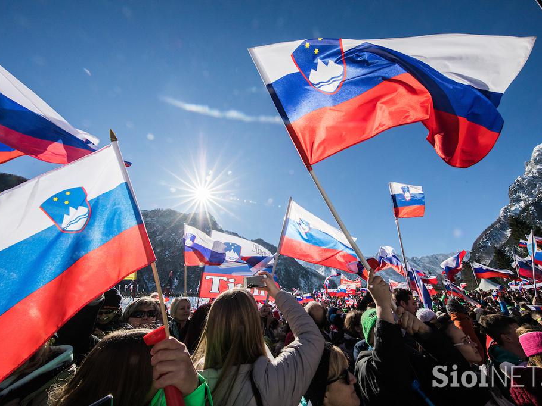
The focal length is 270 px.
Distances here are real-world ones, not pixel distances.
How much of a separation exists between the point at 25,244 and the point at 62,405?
1.08 meters

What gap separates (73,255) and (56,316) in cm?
42

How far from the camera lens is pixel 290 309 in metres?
1.95

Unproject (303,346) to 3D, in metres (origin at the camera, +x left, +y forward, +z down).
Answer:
(-0.20, 1.71, 0.90)

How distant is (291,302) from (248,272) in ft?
27.7

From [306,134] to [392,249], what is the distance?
1249cm

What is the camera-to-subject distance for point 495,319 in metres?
3.37

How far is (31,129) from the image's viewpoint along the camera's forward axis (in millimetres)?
3807

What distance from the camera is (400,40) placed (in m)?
3.55

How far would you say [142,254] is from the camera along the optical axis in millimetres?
2027

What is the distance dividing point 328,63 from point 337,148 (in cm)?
118

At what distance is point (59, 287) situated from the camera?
1777 millimetres

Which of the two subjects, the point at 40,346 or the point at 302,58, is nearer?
the point at 40,346

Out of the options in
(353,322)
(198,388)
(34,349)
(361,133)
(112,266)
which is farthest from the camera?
(353,322)

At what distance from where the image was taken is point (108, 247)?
2038mm

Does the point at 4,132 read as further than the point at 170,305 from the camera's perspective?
No

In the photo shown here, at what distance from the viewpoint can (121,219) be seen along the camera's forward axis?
84.3 inches

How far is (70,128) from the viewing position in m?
4.24

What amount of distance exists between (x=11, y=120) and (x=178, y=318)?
4.01m

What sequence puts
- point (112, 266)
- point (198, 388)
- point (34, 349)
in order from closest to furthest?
1. point (198, 388)
2. point (34, 349)
3. point (112, 266)

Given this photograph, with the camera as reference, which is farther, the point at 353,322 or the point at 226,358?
the point at 353,322

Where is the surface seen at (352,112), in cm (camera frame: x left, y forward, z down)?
(-100, 342, -112)

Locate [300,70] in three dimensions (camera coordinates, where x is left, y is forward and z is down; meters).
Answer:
(-0.36, 3.46, -1.68)
